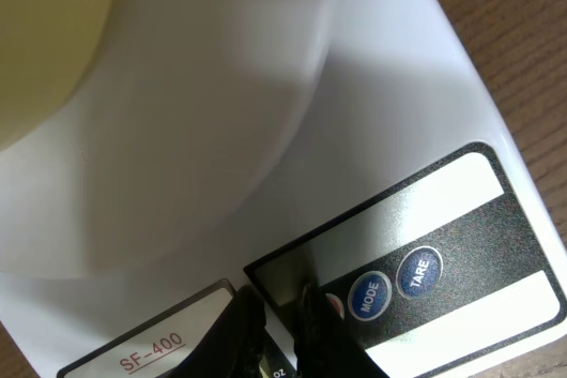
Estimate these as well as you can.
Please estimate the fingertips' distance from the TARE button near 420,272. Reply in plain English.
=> About 0.039 m straight-line.
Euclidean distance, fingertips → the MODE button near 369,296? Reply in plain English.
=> 0.025 m, roughly.
